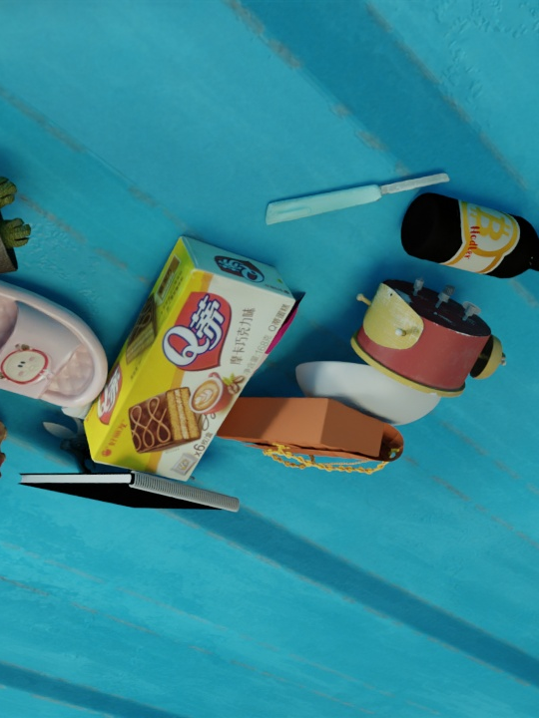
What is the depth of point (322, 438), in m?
0.920
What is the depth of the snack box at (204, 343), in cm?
87.7
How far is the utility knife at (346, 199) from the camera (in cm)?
81.1
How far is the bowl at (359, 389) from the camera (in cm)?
93.6
